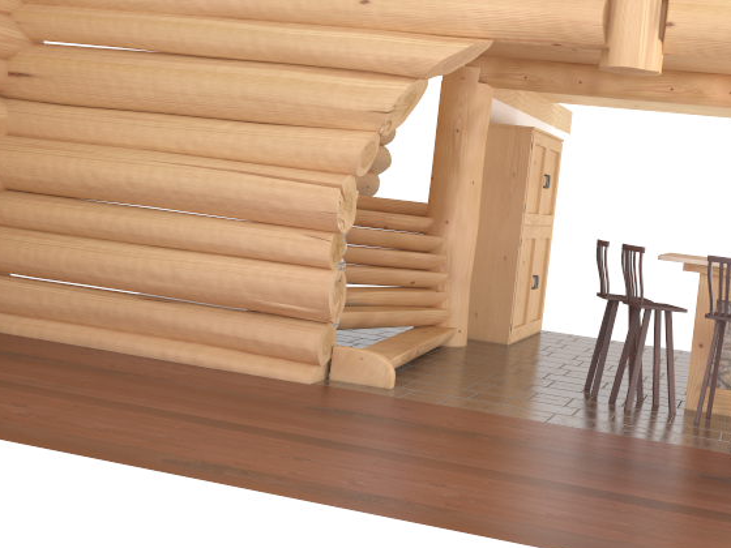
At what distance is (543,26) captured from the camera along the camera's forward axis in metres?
8.30

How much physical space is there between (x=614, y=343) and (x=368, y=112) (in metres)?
6.20

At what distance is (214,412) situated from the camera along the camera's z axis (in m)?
7.55

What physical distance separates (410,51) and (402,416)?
8.92ft

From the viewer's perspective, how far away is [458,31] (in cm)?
859

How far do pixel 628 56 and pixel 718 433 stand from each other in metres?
2.93

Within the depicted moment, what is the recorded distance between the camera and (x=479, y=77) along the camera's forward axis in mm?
11877

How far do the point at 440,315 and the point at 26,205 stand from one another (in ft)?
13.7

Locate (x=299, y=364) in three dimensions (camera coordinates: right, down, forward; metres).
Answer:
(-0.51, 0.70, 9.06)

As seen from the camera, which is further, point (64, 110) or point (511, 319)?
point (511, 319)

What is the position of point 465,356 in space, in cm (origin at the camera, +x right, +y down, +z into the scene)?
(98, 81, 1137)

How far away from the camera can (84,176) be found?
9.50 meters

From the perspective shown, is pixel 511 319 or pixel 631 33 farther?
pixel 511 319

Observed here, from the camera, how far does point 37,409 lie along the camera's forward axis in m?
7.13

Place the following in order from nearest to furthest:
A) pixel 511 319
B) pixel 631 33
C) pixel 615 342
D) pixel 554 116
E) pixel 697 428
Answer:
pixel 631 33 → pixel 697 428 → pixel 511 319 → pixel 615 342 → pixel 554 116

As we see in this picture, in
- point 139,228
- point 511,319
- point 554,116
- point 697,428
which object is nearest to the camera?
point 697,428

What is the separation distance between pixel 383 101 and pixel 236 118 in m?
1.28

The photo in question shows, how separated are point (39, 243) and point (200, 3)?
2416 mm

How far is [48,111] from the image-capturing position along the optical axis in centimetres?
983

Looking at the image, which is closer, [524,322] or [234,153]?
[234,153]

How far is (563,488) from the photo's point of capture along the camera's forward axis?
6502 millimetres

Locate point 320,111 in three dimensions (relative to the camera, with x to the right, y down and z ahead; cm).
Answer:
(-35, -127, 899)

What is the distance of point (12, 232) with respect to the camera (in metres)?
9.90
